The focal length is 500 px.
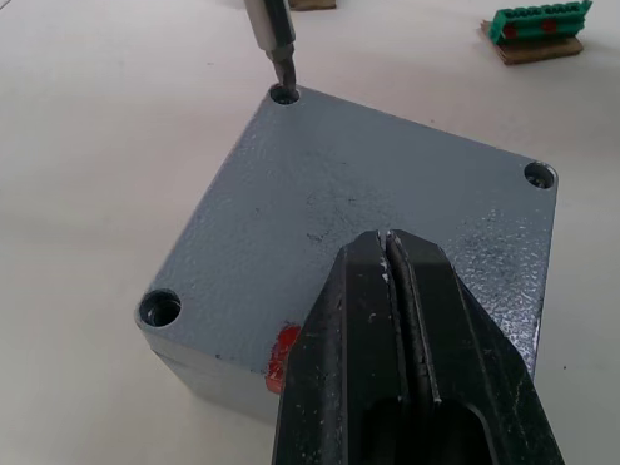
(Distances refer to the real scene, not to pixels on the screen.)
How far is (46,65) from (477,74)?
194 mm

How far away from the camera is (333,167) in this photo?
11.7 cm

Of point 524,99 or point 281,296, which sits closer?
point 281,296

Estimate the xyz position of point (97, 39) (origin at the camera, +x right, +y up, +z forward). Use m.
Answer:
(-0.098, 0.089, 0.226)

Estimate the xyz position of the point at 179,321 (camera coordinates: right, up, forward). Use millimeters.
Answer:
(-25, -17, 98)

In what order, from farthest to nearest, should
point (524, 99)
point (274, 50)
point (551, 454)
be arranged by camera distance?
point (524, 99), point (274, 50), point (551, 454)

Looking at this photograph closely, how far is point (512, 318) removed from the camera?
3.92 inches

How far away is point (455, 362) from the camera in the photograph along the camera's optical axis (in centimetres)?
6.1

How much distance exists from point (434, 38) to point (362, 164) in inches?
5.97

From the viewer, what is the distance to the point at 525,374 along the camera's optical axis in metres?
0.063

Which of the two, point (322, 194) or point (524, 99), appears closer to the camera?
point (322, 194)

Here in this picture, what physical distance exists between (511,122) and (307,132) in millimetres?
127

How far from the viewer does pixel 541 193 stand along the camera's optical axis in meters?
0.117

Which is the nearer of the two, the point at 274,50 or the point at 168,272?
the point at 168,272

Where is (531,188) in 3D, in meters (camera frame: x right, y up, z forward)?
(0.055, 0.011, 0.117)

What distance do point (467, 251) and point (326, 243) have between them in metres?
0.032

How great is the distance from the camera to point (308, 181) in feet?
0.378

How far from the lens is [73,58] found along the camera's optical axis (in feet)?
0.717

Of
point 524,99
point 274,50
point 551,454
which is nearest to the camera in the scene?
point 551,454

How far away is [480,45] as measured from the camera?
237mm

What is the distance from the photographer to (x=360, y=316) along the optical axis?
0.068 metres

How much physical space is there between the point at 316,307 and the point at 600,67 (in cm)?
23.1
